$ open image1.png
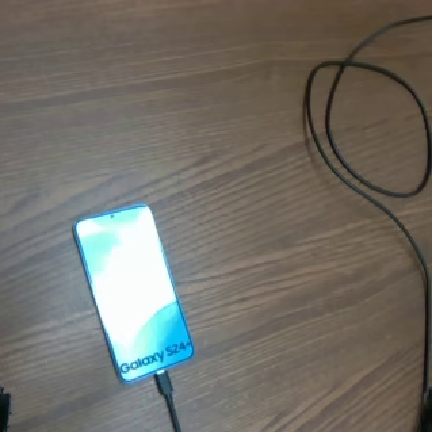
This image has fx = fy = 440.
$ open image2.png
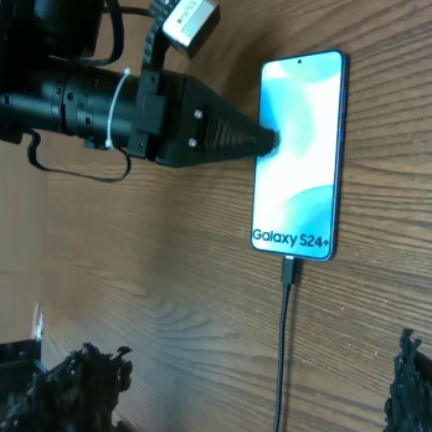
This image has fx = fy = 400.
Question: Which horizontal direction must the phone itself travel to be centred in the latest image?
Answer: Left.

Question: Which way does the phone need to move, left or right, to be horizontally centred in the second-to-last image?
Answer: Right.

